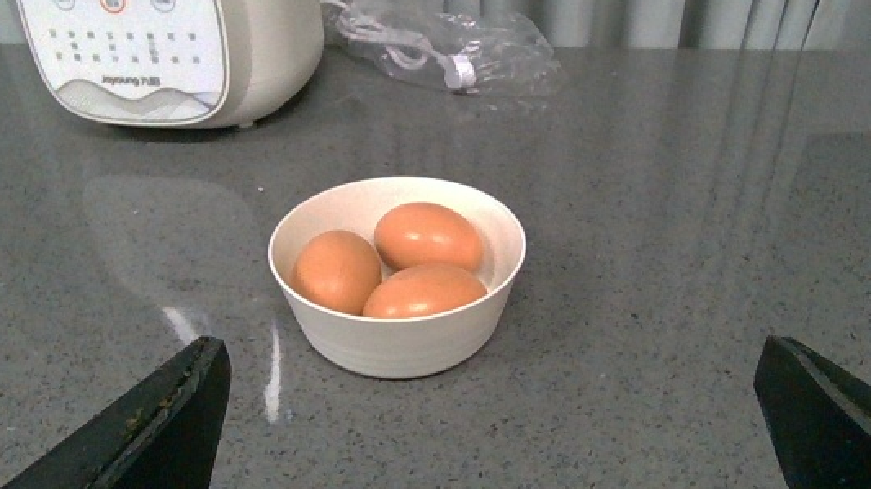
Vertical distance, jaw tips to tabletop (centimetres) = 14.0
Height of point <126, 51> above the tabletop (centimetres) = 7.8
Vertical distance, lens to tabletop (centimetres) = 21.0
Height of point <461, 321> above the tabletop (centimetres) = 3.6
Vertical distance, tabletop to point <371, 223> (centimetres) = 2.9
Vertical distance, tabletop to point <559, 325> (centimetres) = 0.0
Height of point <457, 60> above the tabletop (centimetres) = 3.1
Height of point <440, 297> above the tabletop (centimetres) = 4.1
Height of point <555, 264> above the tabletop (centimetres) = 0.0
